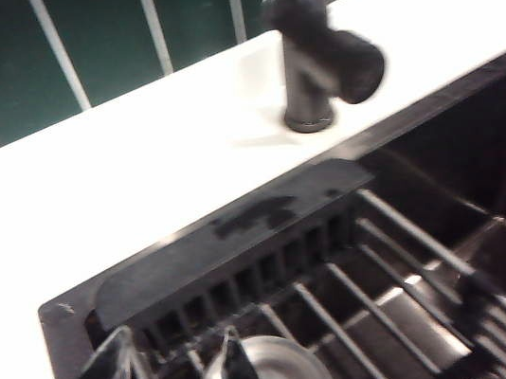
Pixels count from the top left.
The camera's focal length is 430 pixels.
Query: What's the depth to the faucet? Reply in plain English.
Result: The camera is 11.1 inches from the faucet.
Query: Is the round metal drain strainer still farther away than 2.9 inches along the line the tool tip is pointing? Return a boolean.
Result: true
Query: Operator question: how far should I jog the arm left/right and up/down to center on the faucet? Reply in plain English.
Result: Jog 2.6 inches right and 0.5 inches up.
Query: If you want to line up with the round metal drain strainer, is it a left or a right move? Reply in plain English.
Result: I'm going with right.
